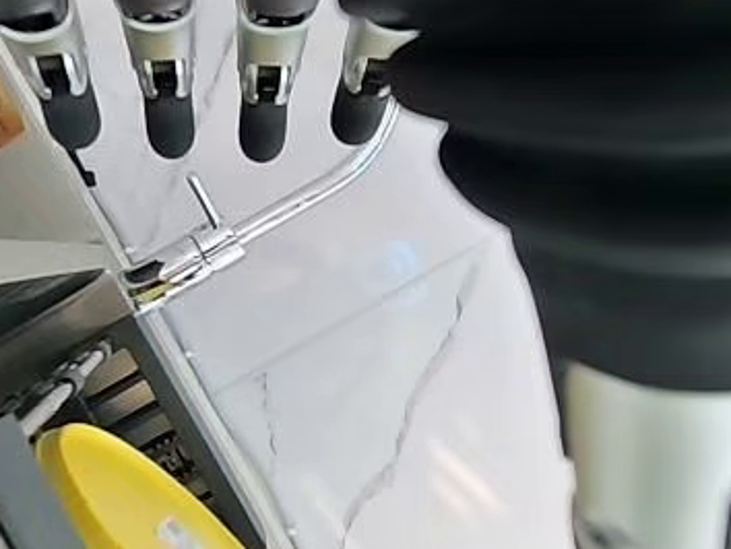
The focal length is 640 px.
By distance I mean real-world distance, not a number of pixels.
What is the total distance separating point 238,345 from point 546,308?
0.61m

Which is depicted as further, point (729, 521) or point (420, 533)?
point (420, 533)

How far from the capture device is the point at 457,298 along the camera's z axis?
713mm

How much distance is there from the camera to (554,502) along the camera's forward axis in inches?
29.78

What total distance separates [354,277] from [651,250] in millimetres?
624

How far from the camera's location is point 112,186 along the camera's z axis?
2.052ft

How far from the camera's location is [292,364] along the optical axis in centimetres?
68.4

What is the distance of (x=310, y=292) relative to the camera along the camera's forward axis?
68.1cm

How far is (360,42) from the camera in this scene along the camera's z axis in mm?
147

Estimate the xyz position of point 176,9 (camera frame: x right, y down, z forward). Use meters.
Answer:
(-0.042, -0.060, 0.138)

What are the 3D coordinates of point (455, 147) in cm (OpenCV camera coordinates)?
(1.0, -1.5, 7.5)

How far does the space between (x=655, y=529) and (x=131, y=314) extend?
45.6 cm

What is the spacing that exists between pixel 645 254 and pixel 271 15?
103 millimetres

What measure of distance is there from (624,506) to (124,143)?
0.63 meters

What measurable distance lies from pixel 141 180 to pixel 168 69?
1.653ft

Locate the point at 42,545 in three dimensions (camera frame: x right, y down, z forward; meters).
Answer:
(-0.082, 0.070, 0.157)

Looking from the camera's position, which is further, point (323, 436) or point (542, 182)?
point (323, 436)

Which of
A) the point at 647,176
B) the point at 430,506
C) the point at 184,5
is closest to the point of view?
the point at 647,176

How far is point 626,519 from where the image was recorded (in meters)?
0.09

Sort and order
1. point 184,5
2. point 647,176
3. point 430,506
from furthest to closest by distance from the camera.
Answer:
1. point 430,506
2. point 184,5
3. point 647,176

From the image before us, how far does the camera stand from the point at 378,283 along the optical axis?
0.69m

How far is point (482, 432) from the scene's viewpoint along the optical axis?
0.73 meters

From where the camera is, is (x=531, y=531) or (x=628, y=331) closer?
(x=628, y=331)
